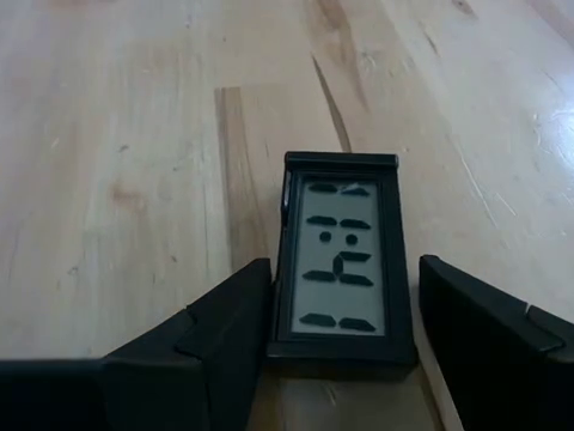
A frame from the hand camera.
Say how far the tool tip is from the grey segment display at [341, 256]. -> 9 mm
